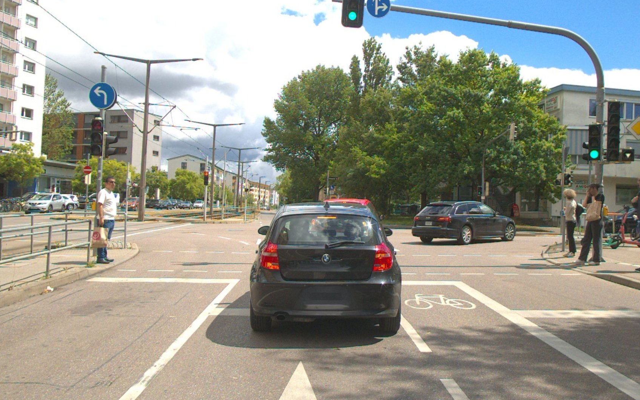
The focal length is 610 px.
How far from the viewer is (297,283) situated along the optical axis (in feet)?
20.3

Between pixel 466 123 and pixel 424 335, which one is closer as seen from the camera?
pixel 424 335

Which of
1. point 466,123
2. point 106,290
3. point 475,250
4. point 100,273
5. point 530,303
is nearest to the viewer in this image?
point 530,303

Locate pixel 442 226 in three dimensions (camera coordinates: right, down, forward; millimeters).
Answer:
(4179, 869, 20566)

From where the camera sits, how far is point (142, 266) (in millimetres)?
12841

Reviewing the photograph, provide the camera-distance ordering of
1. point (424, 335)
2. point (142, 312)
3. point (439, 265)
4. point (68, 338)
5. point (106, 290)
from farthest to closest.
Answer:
point (439, 265) → point (106, 290) → point (142, 312) → point (424, 335) → point (68, 338)

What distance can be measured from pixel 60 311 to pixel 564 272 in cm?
958

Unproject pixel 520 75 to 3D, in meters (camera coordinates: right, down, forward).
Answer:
(15.26, -9.06, 45.79)

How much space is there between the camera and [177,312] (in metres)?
7.95

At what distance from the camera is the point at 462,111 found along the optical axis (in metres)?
42.1

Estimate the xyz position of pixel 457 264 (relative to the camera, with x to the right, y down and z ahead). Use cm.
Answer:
(313, 141, 1381)

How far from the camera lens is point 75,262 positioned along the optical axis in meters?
13.0

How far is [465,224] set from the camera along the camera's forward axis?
67.7ft

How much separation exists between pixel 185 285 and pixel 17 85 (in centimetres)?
7393

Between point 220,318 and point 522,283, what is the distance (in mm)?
5876

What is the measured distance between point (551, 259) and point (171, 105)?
92.9 feet

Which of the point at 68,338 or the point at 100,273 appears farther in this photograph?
the point at 100,273

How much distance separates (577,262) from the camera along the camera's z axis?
14.0 metres

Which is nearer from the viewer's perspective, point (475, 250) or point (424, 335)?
point (424, 335)

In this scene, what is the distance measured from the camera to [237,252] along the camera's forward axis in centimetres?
1634

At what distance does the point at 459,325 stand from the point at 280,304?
2398 millimetres

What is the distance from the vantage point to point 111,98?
14.3 metres

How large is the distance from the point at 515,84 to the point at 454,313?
35578 millimetres
